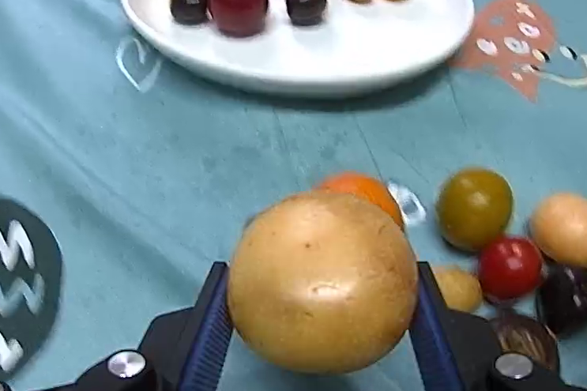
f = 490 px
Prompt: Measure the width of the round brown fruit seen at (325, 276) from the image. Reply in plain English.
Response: The width of the round brown fruit seen at (325, 276) is 1.7 in.

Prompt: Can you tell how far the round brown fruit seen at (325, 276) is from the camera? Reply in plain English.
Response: In camera coordinates, the round brown fruit seen at (325, 276) has a depth of 3.9 in.

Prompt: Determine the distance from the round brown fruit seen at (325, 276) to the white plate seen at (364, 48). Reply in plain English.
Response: A string stretched from the round brown fruit seen at (325, 276) to the white plate seen at (364, 48) would measure 9.7 in.

